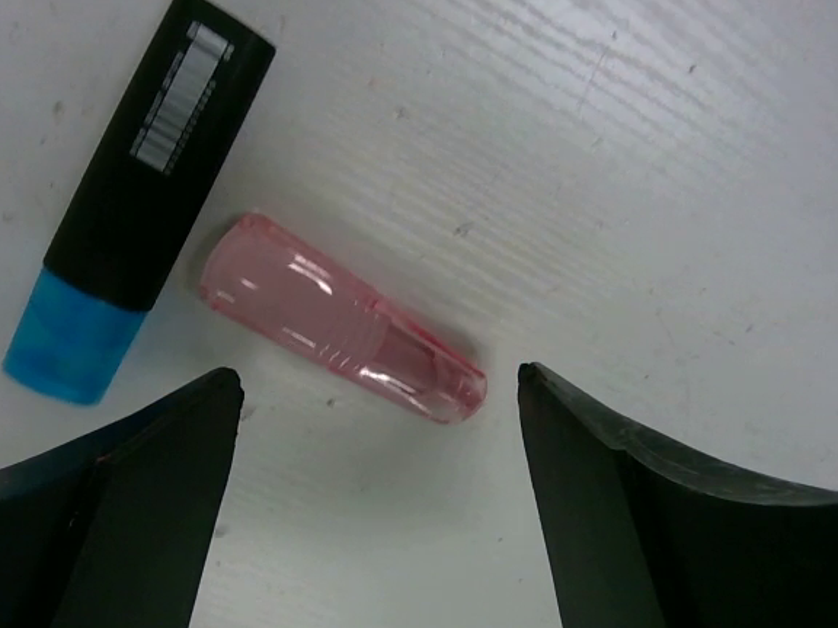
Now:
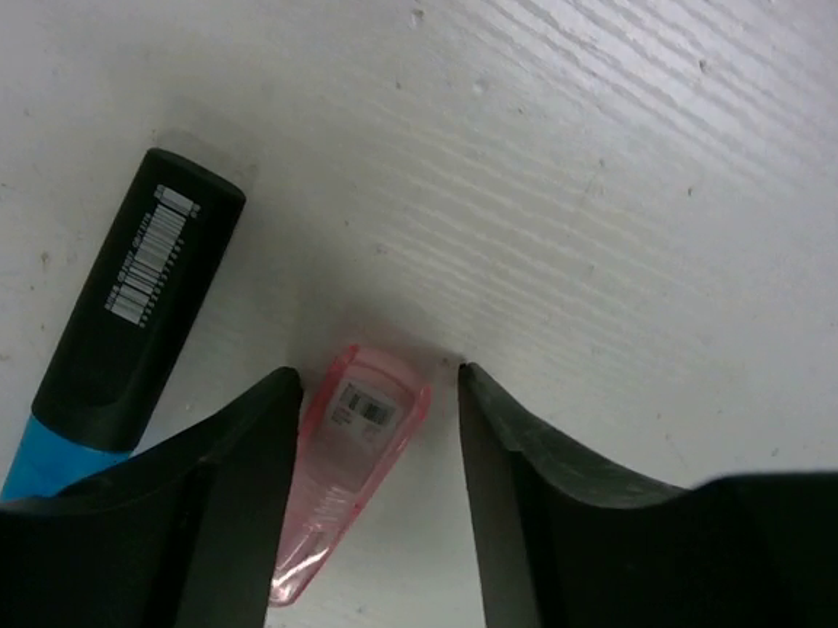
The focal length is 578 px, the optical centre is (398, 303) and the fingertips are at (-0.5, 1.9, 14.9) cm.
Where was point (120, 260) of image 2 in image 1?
[148, 100]
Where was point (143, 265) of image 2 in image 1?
[172, 108]
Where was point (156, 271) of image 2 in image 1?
[185, 115]
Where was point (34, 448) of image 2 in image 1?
[44, 303]
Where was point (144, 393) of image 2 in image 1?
[163, 247]
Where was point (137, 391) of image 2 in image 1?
[158, 244]
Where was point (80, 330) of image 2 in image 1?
[102, 177]
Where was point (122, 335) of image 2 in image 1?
[146, 182]
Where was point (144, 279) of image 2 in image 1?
[172, 124]
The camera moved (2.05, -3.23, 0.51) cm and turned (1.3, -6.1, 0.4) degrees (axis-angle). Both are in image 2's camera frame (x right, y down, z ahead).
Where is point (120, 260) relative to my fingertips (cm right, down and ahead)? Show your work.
Match in image 1: (148, 100)
Lens distortion: small
Corrected for the turn = (148, 100) rotated by (-1.3, 6.1, -0.4) degrees = (218, 124)
Disparity in y = 124 − 260 = -136 px
Pixels from centre = 124 − 303 = -179 px
Depth = (focal length × move down − pixels from centre × move ahead) ÷ disparity = (578 × (-3.23) − (-179) × 0.51) ÷ (-136) = (-1866.94 − (-91.29)) ÷ (-136) = -1775.65 ÷ (-136) = 13.1 cm
Right of the camera = (x − centre x) × depth ÷ focal length = (120 − 398) × 13.1 ÷ 578 = -6.3 cm
Down from the camera = (y − centre y) × depth ÷ focal length = (260 − 303) × 13.1 ÷ 578 = -1.0 cm
From the fingertips = (right, down, depth) − fingertips = (-6.3, -1.0, 13.1) − (-0.5, 1.9, 14.9) = (-5.8, -2.9, -1.8) cm
Between the fingers? no
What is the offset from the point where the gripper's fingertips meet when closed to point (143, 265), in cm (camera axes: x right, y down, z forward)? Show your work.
Match in image 1: (172, 108)
Lens distortion: small
Corrected for the turn = (172, 108) rotated by (-1.3, 6.1, -0.4) degrees = (240, 130)
Disparity in y = 130 − 265 = -135 px
Pixels from centre = 130 − 303 = -173 px
Depth = (focal length × move down − pixels from centre × move ahead) ÷ disparity = (578 × (-3.23) − (-173) × 0.51) ÷ (-135) = (-1866.94 − (-88.23)) ÷ (-135) = -1778.71 ÷ (-135) = 13.2 cm
Right of the camera = (x − centre x) × depth ÷ focal length = (143 − 398) × 13.2 ÷ 578 = -5.8 cm
Down from the camera = (y − centre y) × depth ÷ focal length = (265 − 303) × 13.2 ÷ 578 = -0.9 cm
From the fingertips = (right, down, depth) − fingertips = (-5.8, -0.9, 13.2) − (-0.5, 1.9, 14.9) = (-5.3, -2.8, -1.7) cm
Between the fingers? no
